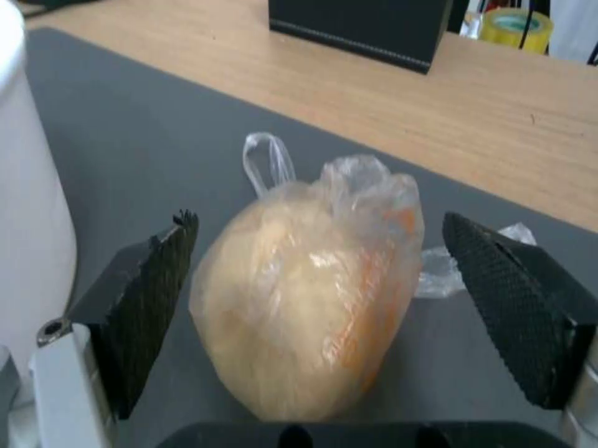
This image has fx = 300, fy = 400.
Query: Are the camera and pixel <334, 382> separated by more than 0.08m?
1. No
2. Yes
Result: 2. Yes
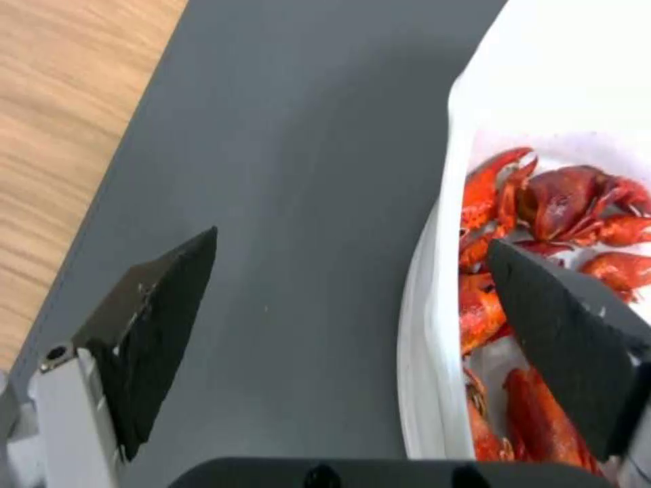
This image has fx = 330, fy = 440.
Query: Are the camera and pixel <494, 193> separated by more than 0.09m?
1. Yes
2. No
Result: 1. Yes
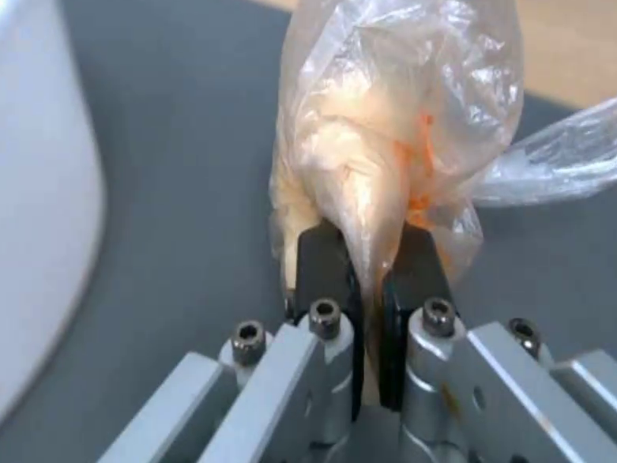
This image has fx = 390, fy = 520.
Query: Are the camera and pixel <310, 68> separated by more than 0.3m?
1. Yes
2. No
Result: 2. No
